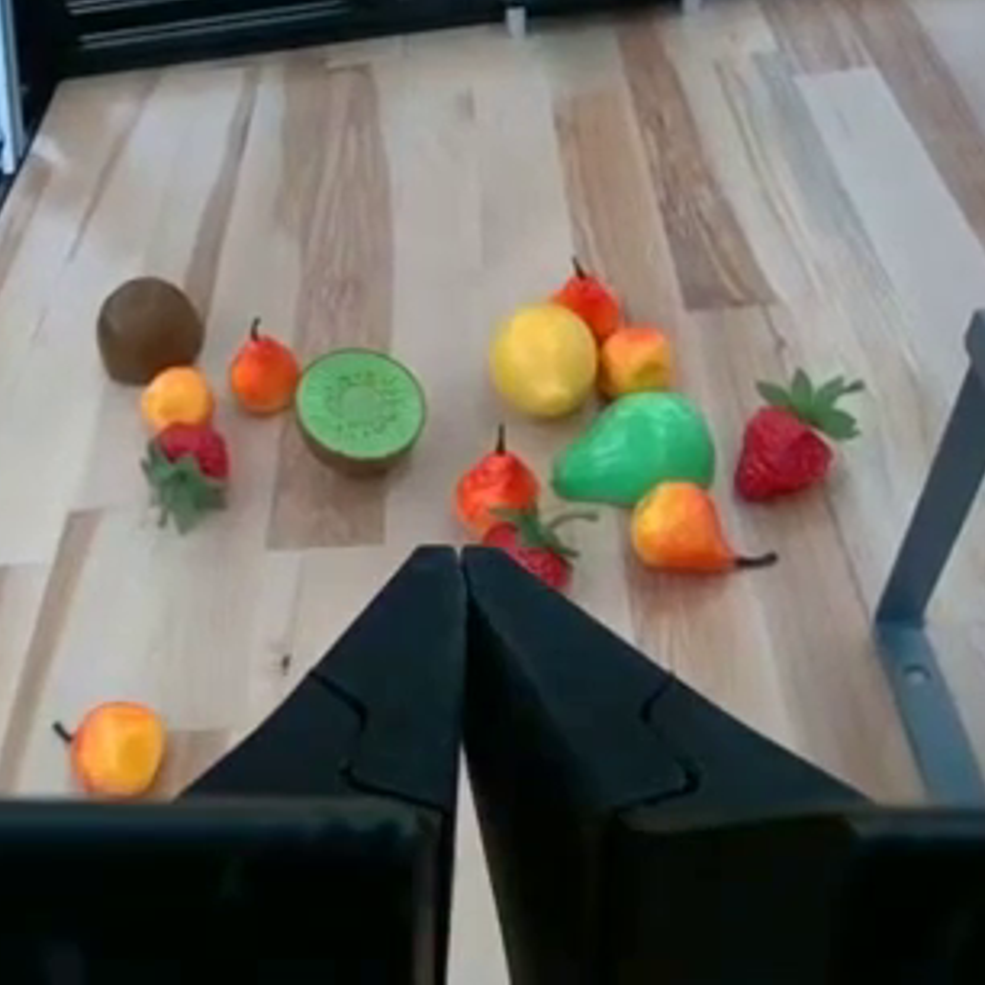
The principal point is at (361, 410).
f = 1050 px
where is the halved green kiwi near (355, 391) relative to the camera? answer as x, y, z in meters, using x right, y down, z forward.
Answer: (-0.002, -0.008, 0.410)
